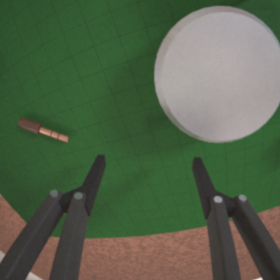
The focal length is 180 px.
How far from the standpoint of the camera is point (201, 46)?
8.2 centimetres

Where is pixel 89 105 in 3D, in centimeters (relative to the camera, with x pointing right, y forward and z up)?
(-4.1, 14.3, 2.8)

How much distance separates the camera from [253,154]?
0.152m

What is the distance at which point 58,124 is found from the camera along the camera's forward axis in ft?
0.508

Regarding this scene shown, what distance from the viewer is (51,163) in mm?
180

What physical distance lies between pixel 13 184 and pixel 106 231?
0.486ft

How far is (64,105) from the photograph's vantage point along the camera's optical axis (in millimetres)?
144

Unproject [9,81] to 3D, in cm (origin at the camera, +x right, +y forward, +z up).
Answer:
(-12.2, 13.6, 5.4)

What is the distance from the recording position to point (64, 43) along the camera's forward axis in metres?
0.118

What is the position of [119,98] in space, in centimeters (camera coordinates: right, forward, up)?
(-1.6, 13.8, 3.2)

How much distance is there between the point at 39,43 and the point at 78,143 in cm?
9.5

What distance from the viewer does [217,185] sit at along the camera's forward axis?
175mm

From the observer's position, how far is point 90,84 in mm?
134

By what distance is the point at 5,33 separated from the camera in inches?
4.42
